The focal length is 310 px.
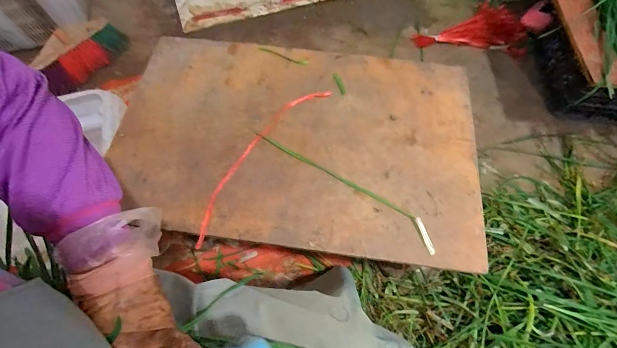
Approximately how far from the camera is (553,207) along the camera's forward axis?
844mm

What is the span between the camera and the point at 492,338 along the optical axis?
24.59 inches

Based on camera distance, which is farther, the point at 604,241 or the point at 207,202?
the point at 604,241

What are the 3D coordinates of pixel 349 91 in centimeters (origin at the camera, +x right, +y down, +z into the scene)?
(7.9, -15.8, 59.2)

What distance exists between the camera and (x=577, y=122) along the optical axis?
3.267 ft

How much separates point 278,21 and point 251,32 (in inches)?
4.64

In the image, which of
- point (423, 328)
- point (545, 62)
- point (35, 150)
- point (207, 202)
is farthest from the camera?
point (545, 62)

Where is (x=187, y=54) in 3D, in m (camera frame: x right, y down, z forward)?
(-0.247, -0.244, 0.635)

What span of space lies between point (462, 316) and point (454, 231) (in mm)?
302

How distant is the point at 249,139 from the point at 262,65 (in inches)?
6.47

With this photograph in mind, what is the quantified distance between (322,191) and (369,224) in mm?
91

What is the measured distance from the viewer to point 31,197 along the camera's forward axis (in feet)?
0.835

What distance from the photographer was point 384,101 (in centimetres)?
58.0

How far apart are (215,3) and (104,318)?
139.8 cm

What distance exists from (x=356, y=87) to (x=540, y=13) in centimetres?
104.7

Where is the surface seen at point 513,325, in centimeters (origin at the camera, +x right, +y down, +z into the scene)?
(41.1, 30.4, 62.4)

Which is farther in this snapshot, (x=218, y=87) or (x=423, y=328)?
(x=423, y=328)

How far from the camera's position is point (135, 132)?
1.809 feet

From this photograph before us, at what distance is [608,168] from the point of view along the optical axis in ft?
3.016

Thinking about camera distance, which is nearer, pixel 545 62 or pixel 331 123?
pixel 331 123

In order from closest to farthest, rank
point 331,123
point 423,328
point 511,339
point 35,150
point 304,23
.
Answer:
point 35,150
point 331,123
point 511,339
point 423,328
point 304,23

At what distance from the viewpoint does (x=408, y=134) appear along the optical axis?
21.65 inches

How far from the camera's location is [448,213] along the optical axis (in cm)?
48.8
